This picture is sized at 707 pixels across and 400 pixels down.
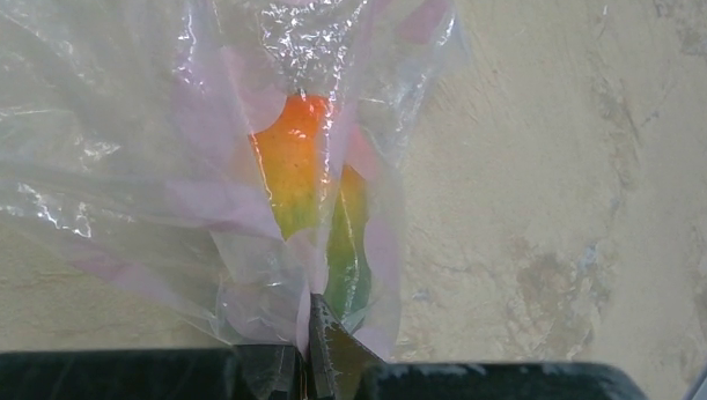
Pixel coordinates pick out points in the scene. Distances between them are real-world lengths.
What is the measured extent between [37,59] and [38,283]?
0.083 m

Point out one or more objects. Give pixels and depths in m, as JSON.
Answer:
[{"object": "mango", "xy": [311, 175], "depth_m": 0.198}]

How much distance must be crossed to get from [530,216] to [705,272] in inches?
8.25

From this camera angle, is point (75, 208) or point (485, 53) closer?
point (75, 208)

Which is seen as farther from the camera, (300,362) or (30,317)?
(30,317)

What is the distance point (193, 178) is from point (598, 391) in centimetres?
17.7

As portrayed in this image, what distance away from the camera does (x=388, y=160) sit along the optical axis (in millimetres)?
259

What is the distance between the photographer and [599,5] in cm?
35.8

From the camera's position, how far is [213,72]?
0.198m

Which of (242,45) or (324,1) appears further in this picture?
(324,1)

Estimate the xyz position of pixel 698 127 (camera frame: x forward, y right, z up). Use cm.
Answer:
(42.4, 27.7, 5.9)

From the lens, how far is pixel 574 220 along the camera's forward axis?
342 mm

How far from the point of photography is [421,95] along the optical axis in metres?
0.272

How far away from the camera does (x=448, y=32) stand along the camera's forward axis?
283 mm

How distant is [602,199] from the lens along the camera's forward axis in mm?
357

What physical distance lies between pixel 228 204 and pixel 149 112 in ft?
0.157

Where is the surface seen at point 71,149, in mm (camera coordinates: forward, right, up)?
(177, -105, 19)

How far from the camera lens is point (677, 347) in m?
0.405
